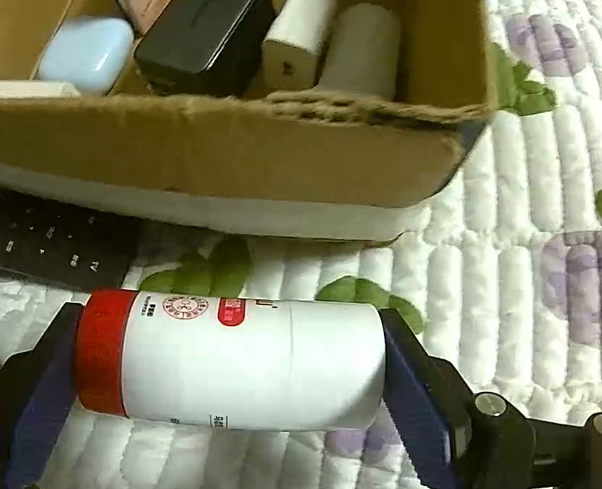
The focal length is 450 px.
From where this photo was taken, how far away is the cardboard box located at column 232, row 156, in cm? 10.3cm
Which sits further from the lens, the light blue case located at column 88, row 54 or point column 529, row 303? the light blue case located at column 88, row 54
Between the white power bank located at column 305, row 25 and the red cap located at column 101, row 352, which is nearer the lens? the red cap
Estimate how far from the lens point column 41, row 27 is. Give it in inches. 8.1in
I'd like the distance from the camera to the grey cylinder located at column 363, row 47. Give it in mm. 177mm
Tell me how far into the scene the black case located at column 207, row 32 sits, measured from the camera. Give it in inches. 6.7in
